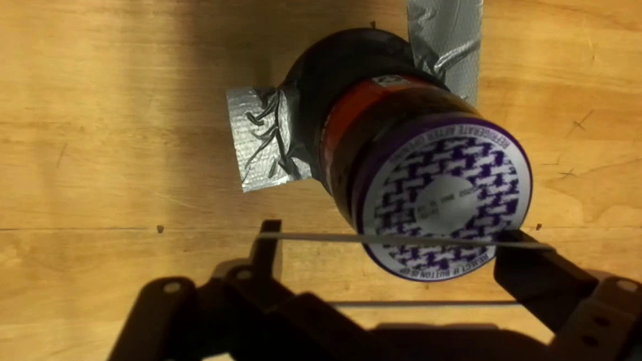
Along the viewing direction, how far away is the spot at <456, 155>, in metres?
Around 0.138 metres.
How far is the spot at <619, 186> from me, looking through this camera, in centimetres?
Around 32.9 centimetres.
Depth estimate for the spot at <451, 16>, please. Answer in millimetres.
Around 252 millimetres.
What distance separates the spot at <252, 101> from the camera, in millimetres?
Around 252 millimetres.
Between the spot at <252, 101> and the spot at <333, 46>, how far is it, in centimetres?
Around 6.0 centimetres.
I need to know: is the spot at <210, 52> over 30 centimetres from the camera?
No.
